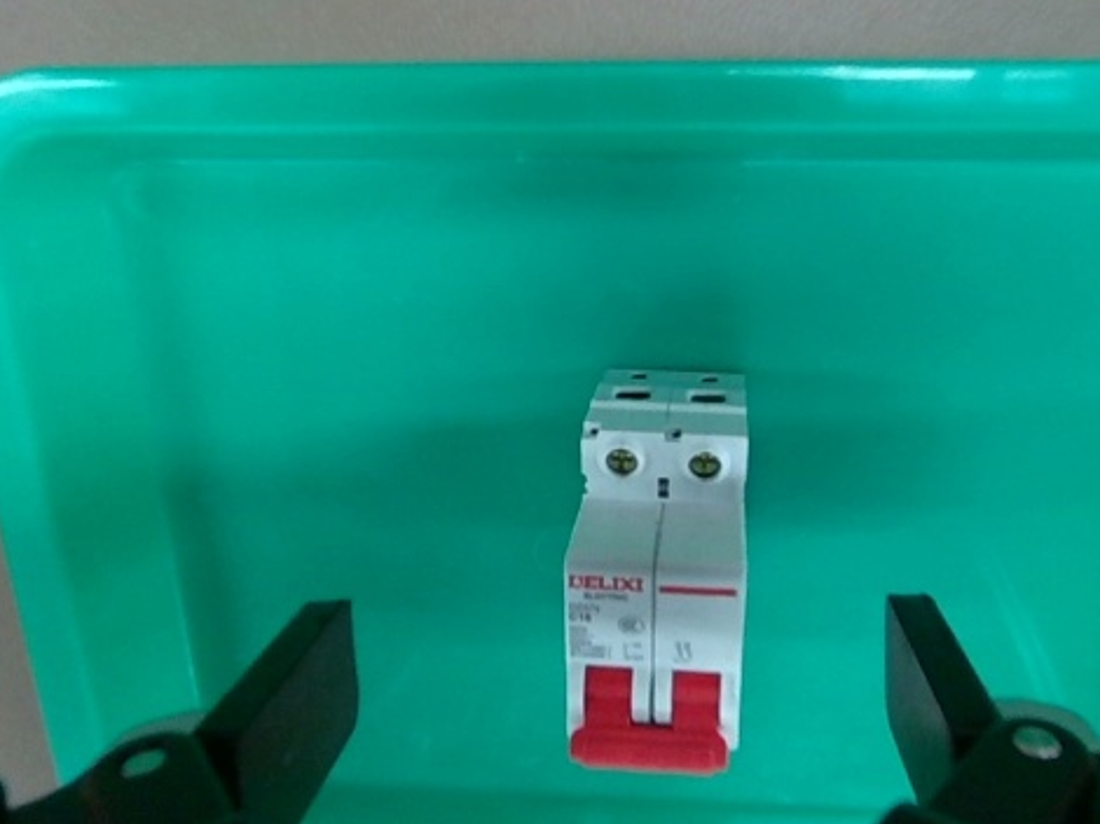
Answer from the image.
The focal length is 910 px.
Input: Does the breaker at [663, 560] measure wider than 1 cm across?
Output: Yes
